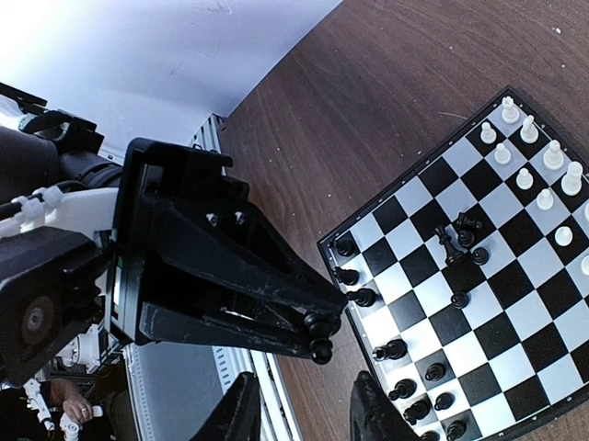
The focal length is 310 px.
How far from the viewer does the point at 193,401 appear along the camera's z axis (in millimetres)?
471

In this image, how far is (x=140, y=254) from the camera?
11.4cm

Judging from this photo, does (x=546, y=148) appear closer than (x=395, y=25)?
Yes

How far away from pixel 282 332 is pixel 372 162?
0.286 m

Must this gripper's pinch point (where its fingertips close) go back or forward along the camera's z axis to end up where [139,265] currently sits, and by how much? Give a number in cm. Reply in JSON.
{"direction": "forward", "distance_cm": 2.2}

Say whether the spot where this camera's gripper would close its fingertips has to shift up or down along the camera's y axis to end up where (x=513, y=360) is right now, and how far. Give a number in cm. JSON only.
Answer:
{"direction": "down", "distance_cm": 6.3}

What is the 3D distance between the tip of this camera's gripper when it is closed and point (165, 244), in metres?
0.071

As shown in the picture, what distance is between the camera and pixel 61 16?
38.6cm

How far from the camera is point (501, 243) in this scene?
23.1 cm

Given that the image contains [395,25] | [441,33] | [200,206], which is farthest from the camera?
[395,25]

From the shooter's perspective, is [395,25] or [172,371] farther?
[172,371]

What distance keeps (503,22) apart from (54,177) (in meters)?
0.465

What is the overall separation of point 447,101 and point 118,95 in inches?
25.00

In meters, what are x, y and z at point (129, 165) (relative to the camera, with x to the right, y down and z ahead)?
(-0.070, -0.021, 0.114)

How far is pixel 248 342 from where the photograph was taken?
0.378 feet

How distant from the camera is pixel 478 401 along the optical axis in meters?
0.205

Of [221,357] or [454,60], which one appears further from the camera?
[221,357]

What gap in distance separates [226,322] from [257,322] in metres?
0.012

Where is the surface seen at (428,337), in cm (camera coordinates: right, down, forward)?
(11.7, 10.9, 25.3)

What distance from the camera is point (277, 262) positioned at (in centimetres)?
14.1

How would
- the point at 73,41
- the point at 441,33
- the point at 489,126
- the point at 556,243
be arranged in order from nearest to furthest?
the point at 556,243 < the point at 489,126 < the point at 441,33 < the point at 73,41

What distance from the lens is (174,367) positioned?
536 millimetres

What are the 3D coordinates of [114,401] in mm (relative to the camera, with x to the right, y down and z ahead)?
(-601, 600, 774)

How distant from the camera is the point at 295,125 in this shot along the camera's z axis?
0.475 metres

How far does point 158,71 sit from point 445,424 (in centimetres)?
73.0

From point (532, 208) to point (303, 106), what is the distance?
36.4 centimetres

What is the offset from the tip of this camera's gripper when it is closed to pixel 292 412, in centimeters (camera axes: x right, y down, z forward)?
(-1.0, 19.2, 25.0)
